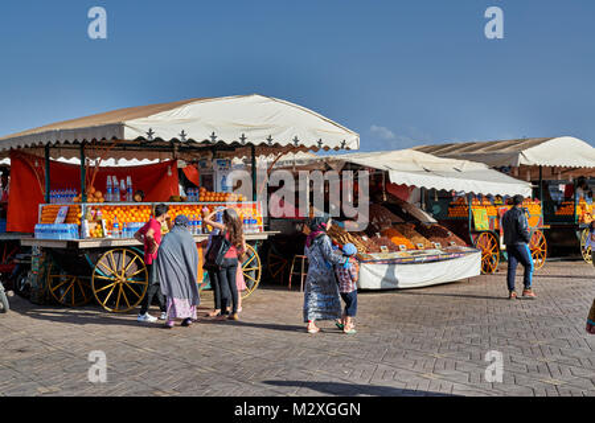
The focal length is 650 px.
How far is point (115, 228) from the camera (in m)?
9.54
